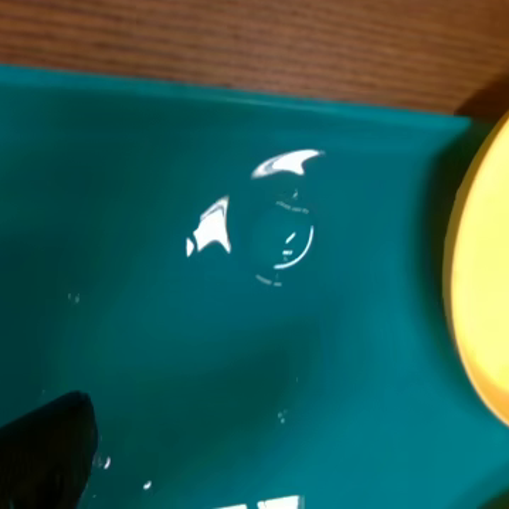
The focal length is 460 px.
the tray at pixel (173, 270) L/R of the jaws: left
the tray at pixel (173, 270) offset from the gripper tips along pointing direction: 8.2 centimetres
